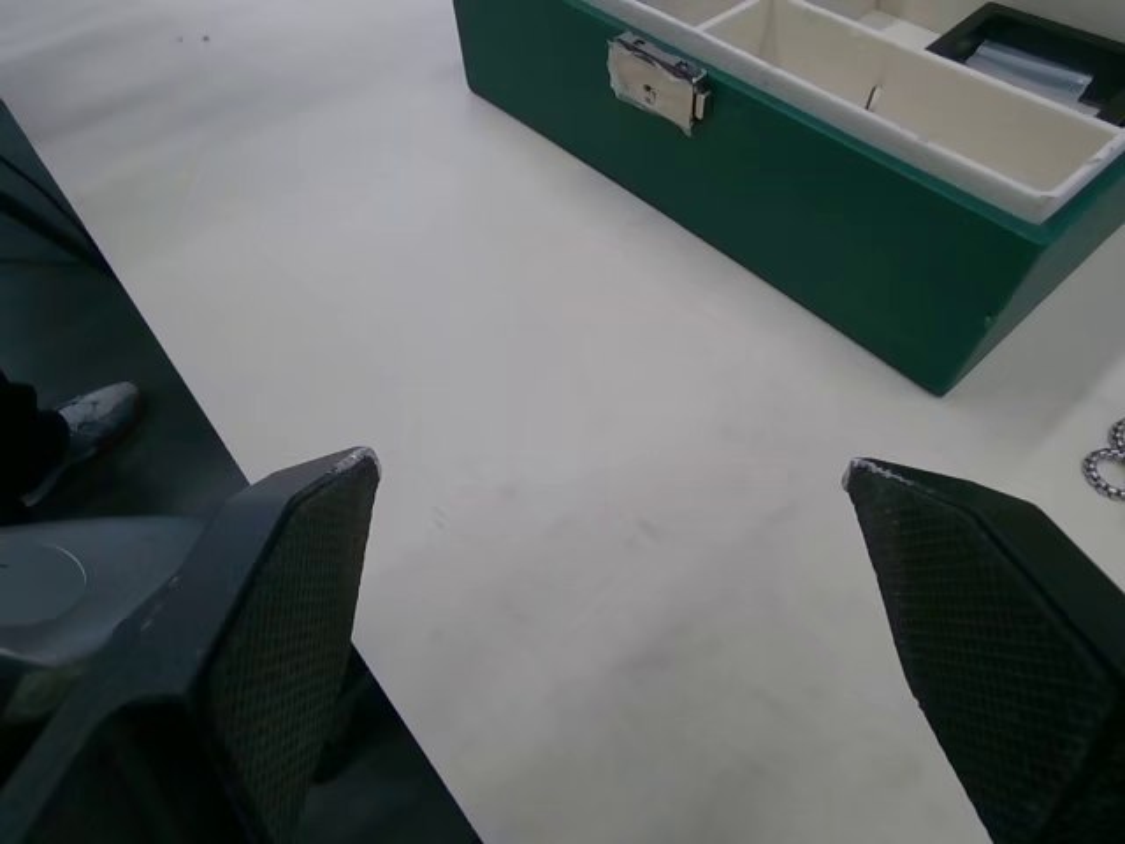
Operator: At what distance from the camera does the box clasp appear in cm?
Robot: 20.3
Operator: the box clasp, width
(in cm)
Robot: 1.7
